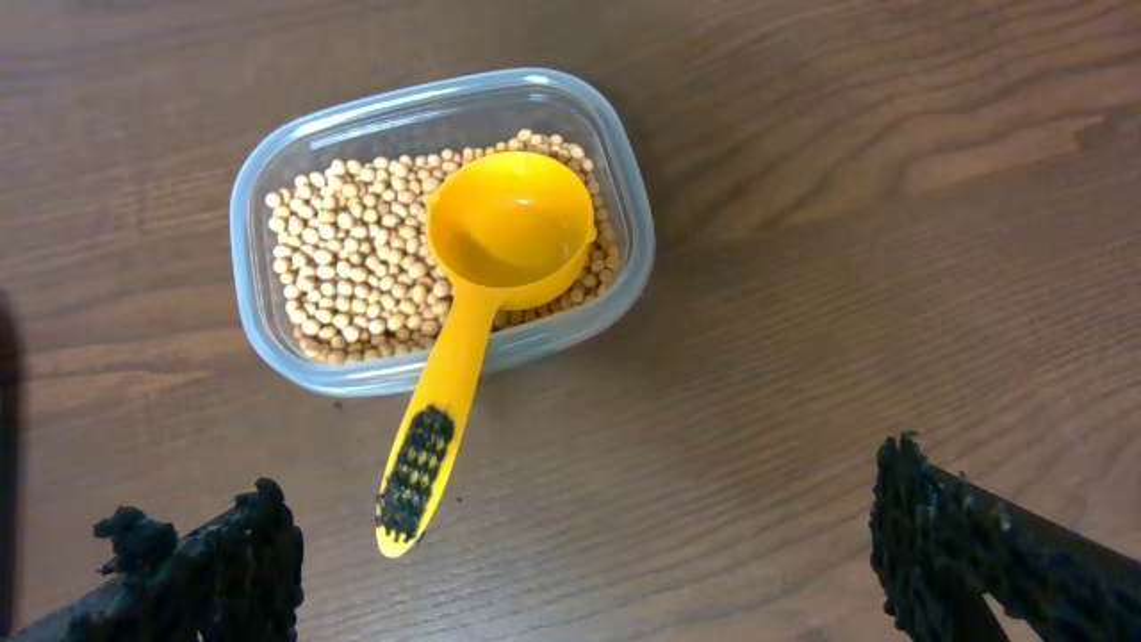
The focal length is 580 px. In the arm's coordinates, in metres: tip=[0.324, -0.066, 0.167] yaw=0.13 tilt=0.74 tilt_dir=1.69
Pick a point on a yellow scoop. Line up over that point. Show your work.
Yellow scoop: at (508, 225)
Spot straight below the gripper: (564, 516)
Offset right in the picture ~ -0.024 m
Offset up in the picture ~ 0.117 m
Picture right, in the arm's axes = (cos(yaw), sin(yaw)) = (cos(0.13), sin(0.13)) = (0.992, 0.130)
Picture up, in the arm's axes = (-sin(yaw), cos(yaw)) = (-0.130, 0.992)
Move = offset right * picture right + offset up * picture up = -0.024 * (0.992, 0.130) + 0.117 * (-0.130, 0.992) = (-0.039, 0.113) m
Goal = tip + move = (0.324, -0.066) + (-0.039, 0.113) = (0.285, 0.047) m
Length of the move = sqrt((-0.039)**2 + 0.113**2) = 0.120 m
Lined up before moving (within 0.02 m)? 0.120 >= 0.02, so no
